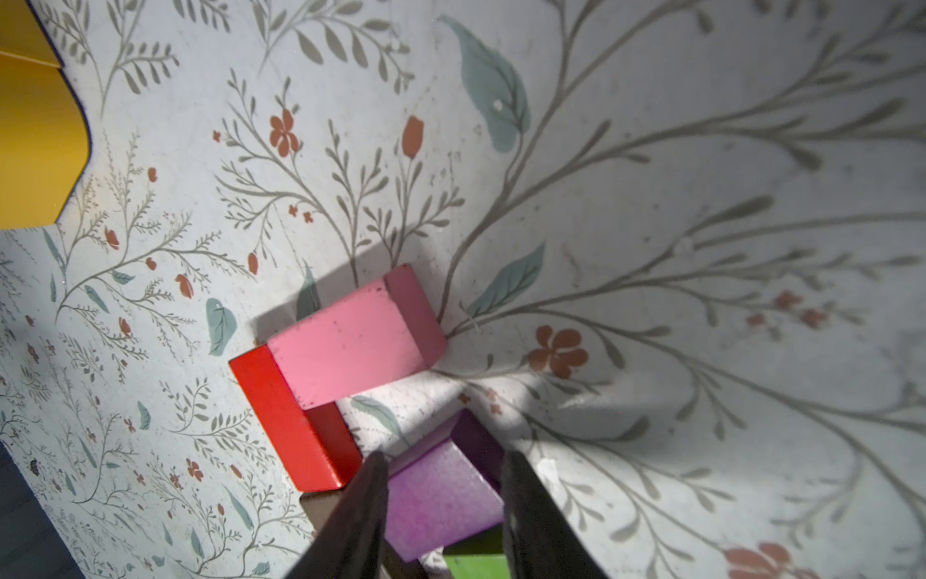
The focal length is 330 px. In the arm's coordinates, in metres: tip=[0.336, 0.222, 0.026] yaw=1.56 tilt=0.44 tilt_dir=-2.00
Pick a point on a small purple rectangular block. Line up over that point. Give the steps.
Small purple rectangular block: pixel (441, 506)
Spot straight below the gripper: (457, 458)
Offset right in the image ≈ -0.006 m
Offset up in the image ≈ -0.020 m
Image right, in the arm's axes = (cos(yaw), sin(yaw)) = (cos(1.56), sin(1.56)) = (0.011, 1.000)
Image up, in the arm's axes = (-sin(yaw), cos(yaw)) = (-1.000, 0.011)
Move = offset right × image right + offset up × image up = -0.006 × (0.011, 1.000) + (-0.020) × (-1.000, 0.011) = (0.020, -0.006) m
Target = tip + move = (0.336, 0.222) + (0.020, -0.006) = (0.356, 0.216) m
Distance to move = √(0.020² + (-0.006)²) = 0.021 m
Lined up to begin with (within 0.02 m)? 0.021 ≥ 0.02, so no
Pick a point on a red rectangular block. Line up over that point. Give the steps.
Red rectangular block: pixel (285, 417)
Spot straight below the gripper: (457, 458)
Offset right in the image ≈ -0.072 m
Offset up in the image ≈ -0.007 m, after correcting for the viewing angle (in raw pixels, the point is above the landing spot)
Image right, in the arm's axes = (cos(yaw), sin(yaw)) = (cos(1.56), sin(1.56)) = (0.011, 1.000)
Image up, in the arm's axes = (-sin(yaw), cos(yaw)) = (-1.000, 0.011)
Move = offset right × image right + offset up × image up = -0.072 × (0.011, 1.000) + (-0.007) × (-1.000, 0.011) = (0.006, -0.072) m
Target = tip + move = (0.336, 0.222) + (0.006, -0.072) = (0.342, 0.150) m
Distance to move = √(0.006² + (-0.072)²) = 0.072 m
Lined up to begin with (within 0.02 m)? 0.072 ≥ 0.02, so no
